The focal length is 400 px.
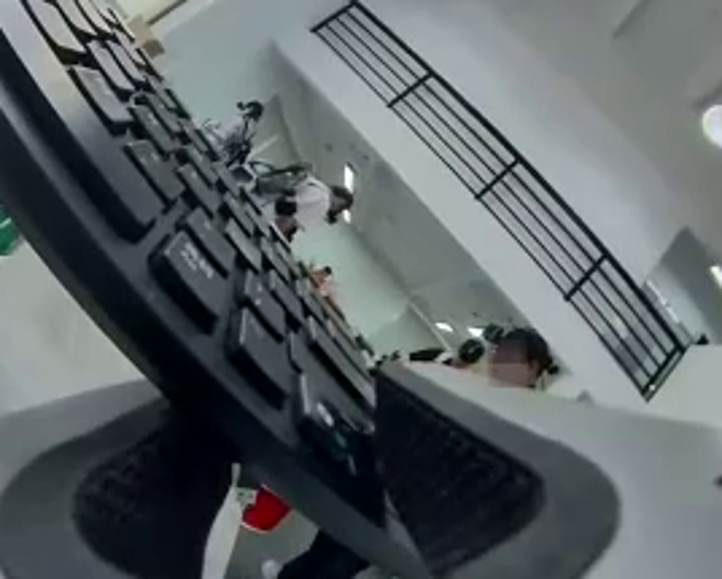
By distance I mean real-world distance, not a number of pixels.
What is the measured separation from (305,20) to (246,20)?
893 mm

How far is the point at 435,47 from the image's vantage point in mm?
4125

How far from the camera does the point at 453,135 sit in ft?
13.638

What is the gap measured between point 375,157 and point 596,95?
2.750 meters

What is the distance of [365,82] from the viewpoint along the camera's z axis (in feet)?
13.180

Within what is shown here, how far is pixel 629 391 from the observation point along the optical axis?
4027 millimetres

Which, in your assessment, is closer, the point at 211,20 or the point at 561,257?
the point at 211,20

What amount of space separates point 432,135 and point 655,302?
3.091 metres

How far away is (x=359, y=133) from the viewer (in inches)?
157.51

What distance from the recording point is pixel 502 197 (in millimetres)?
4163

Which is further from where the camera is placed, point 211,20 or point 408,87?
point 408,87

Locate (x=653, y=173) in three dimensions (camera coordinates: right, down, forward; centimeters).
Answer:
(340.5, -110.5, 419.3)

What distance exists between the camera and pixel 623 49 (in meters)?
3.949

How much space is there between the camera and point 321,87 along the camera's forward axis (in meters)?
3.956

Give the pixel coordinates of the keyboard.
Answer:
(87, 95)

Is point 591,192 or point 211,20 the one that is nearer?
point 211,20

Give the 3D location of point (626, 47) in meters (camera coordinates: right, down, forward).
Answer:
(3.266, -2.586, 3.904)

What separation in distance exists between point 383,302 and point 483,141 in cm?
278.4
